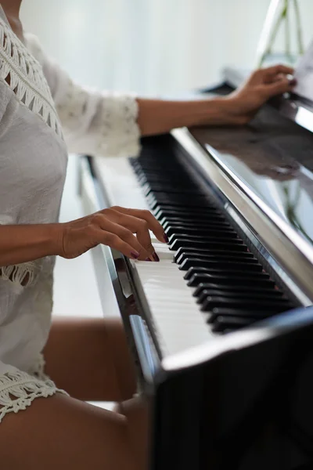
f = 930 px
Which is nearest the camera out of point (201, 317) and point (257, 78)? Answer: point (201, 317)
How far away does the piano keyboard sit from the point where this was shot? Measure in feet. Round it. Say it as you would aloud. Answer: eight feet
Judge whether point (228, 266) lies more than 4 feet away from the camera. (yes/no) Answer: yes
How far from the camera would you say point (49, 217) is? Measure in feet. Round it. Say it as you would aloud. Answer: nine feet
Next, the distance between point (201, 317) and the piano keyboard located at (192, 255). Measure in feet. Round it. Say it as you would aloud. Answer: one foot
